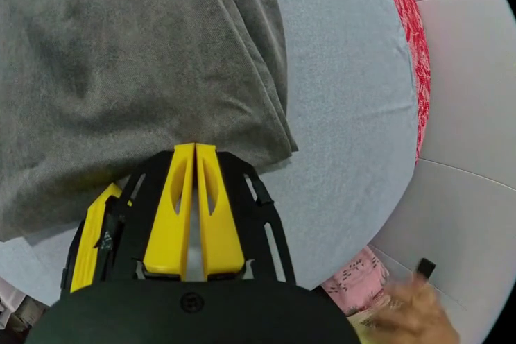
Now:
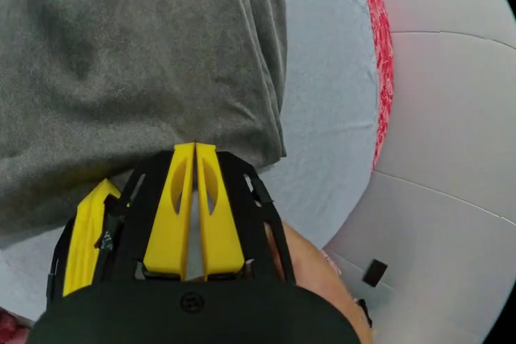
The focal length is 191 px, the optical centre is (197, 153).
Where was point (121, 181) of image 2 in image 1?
[124, 183]
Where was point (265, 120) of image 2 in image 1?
[263, 112]
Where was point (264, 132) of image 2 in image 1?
[264, 126]
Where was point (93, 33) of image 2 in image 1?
[86, 56]
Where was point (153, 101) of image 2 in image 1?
[145, 108]
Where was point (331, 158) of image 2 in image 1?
[364, 148]
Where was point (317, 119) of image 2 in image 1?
[340, 105]
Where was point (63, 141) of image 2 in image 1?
[72, 151]
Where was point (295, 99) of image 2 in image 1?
[308, 86]
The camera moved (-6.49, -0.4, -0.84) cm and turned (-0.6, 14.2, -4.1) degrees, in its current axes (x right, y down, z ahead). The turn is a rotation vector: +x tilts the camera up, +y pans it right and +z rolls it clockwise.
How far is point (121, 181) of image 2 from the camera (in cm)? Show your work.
Match in image 1: (124, 183)
Lens distortion: small
Corrected for the turn = (124, 183) rotated by (0.6, -14.2, 4.1) degrees = (61, 177)
Disparity in x = 61 − 121 = -60 px
Pixels from centre = 61 − 197 = -136 px
Depth = (focal length × move right − pixels from centre × move ahead) ÷ disparity = (191 × (-6.49) − (-136) × (-0.84)) ÷ (-60) = (-1239.59 − 114.24) ÷ (-60) = -1353.83 ÷ (-60) = 22.6 cm
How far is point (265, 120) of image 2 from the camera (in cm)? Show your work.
Match in image 1: (263, 112)
Lens distortion: small
Corrected for the turn = (263, 112) rotated by (0.6, -14.2, 4.1) degrees = (216, 115)
Disparity in x = 216 − 265 = -49 px
Pixels from centre = 216 − 197 = 19 px
Depth = (focal length × move right − pixels from centre × move ahead) ÷ disparity = (191 × (-6.49) − 19 × (-0.84)) ÷ (-49) = (-1239.59 − (-15.96)) ÷ (-49) = -1223.63 ÷ (-49) = 25.0 cm
